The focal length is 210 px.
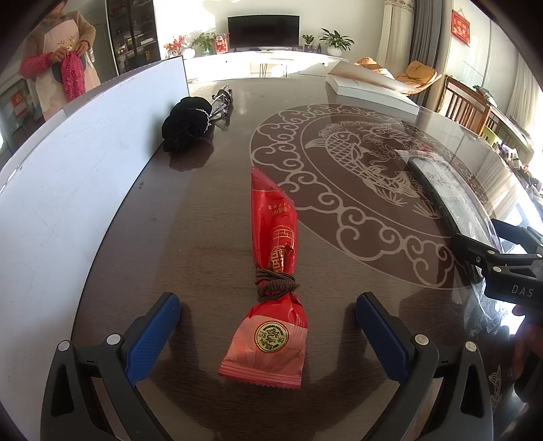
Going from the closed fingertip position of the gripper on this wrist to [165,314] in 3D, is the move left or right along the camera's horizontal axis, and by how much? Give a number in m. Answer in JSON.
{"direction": "left", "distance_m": 0.049}

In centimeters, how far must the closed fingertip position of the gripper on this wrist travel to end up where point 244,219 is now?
5.1

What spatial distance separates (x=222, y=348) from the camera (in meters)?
0.099

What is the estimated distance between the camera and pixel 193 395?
0.083m

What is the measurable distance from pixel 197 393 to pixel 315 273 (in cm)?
9.9

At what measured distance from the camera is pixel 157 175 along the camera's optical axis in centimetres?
18.5

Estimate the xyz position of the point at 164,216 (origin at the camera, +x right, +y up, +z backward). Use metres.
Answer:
(-0.081, 0.014, -0.153)

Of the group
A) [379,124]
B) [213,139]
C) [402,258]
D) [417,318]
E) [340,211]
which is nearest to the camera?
[417,318]

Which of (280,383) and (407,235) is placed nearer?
(280,383)

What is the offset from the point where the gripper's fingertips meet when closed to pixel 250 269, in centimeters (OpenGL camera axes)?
(-0.9, 1.3, 0.3)

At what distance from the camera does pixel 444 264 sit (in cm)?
12.2

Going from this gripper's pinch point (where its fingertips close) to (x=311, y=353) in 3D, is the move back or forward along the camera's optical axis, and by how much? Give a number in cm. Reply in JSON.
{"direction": "back", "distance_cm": 3.4}

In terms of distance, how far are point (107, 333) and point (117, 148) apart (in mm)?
154

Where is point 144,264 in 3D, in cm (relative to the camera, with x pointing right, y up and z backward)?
(-8.5, -2.1, -12.8)

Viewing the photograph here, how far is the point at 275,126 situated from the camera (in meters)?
0.235

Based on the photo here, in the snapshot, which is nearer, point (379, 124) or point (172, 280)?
point (172, 280)

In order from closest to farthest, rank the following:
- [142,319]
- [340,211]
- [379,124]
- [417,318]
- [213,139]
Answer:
[142,319] → [417,318] → [340,211] → [213,139] → [379,124]

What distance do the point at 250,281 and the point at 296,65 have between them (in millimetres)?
2878

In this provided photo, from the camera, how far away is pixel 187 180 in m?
0.176

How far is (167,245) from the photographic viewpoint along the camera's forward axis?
138 mm

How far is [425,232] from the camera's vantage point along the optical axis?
0.461ft

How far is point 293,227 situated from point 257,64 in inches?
111.81

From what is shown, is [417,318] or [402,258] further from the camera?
[402,258]

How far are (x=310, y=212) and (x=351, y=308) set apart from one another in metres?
0.076

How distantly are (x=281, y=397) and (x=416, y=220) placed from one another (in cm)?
17.0

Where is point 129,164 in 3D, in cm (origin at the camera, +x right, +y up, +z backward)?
(-13.5, 6.9, -16.6)

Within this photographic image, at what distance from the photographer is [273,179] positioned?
0.174m
